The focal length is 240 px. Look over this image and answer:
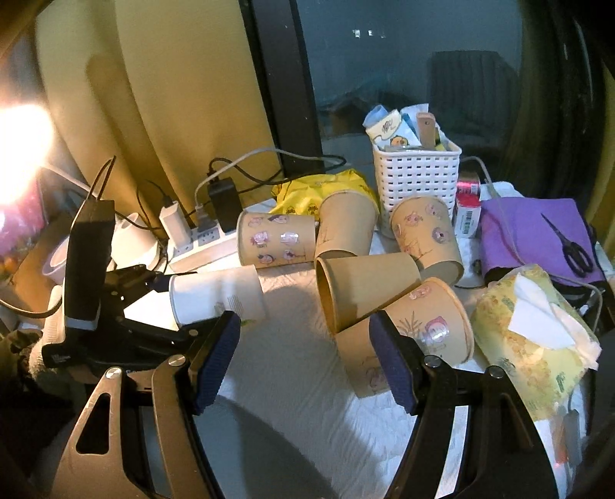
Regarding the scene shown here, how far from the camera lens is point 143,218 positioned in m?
0.329

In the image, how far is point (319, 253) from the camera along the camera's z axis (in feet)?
0.740

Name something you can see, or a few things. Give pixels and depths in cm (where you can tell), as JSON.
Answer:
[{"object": "tissue pack", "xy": [534, 338]}, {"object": "white basket", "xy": [416, 180], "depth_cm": 23.2}]

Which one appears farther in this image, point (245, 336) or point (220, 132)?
point (220, 132)

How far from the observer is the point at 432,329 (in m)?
0.122

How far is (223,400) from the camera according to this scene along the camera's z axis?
0.165 m

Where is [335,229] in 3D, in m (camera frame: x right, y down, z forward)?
(0.031, -0.022, 0.234)

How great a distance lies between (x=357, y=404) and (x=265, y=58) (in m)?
0.408

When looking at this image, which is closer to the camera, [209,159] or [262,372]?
[262,372]

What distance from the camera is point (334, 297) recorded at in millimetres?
161

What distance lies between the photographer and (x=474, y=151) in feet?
1.406

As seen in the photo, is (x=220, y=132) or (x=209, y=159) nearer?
(x=220, y=132)

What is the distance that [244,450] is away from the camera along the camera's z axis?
128mm

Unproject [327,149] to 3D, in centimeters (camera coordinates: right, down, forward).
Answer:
(3.9, -17.0, 36.8)

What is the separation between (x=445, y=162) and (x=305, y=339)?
0.762 ft

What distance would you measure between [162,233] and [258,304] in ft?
0.876

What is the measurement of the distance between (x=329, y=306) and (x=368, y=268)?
0.195 feet

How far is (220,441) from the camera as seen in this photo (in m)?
0.134
